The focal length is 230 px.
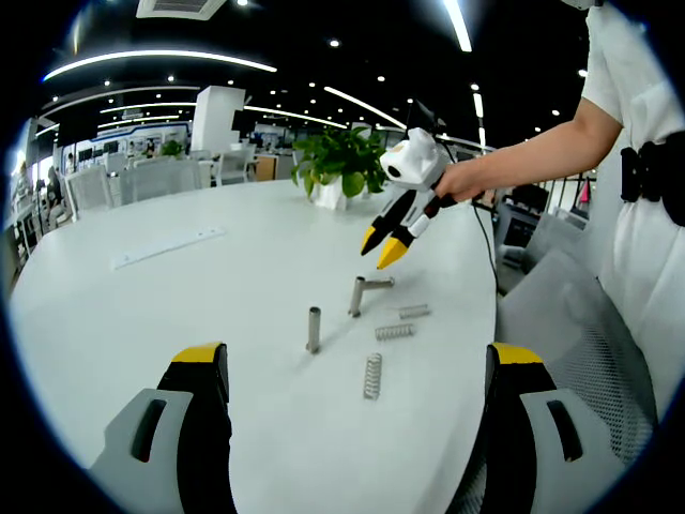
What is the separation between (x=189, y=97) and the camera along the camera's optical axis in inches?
150.17

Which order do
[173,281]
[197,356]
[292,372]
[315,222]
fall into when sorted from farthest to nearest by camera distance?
[315,222], [173,281], [292,372], [197,356]

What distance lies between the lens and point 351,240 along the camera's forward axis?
0.557 metres

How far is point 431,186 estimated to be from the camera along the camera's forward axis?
0.310 m

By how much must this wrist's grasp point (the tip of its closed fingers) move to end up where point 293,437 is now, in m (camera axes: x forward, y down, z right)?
(0.024, 0.099, -0.053)

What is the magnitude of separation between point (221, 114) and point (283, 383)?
5.912m

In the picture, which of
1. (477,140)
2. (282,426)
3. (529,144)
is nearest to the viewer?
(282,426)

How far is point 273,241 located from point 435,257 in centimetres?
38.6

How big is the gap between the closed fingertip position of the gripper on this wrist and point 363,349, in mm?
148

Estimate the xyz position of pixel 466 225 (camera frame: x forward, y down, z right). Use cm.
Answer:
(93.9, -11.8, 51.8)

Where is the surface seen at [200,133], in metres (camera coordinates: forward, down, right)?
(3.861, -2.733, -3.511)

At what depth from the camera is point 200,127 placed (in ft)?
12.552

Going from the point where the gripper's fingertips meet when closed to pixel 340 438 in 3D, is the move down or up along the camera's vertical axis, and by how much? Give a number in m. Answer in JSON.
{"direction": "down", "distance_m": 0.103}

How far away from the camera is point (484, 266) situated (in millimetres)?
539

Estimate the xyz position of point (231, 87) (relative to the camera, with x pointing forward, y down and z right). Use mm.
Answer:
(4045, -4184, -3075)

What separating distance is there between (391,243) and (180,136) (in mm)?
7188

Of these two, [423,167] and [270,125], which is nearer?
[423,167]

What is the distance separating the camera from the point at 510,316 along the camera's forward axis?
31.4 cm

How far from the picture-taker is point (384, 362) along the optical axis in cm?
23.6

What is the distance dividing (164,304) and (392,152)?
39.9 cm

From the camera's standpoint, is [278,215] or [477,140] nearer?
[278,215]

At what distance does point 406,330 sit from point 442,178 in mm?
223

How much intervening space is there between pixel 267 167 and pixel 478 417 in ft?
16.619

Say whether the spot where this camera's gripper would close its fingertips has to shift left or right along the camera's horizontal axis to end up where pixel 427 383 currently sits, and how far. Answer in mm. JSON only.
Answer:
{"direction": "right", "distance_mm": 80}

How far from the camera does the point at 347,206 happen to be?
83.0cm

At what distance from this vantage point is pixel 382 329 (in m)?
0.285

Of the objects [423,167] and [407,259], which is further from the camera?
[407,259]
